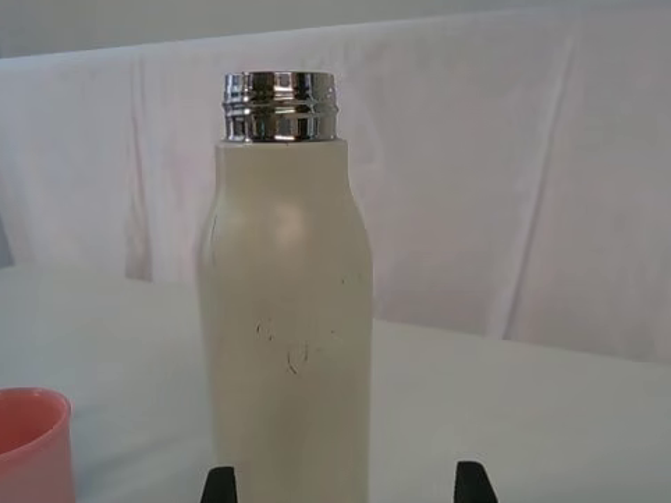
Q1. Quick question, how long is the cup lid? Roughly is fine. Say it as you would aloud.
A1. three centimetres

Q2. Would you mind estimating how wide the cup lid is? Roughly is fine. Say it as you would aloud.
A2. two centimetres

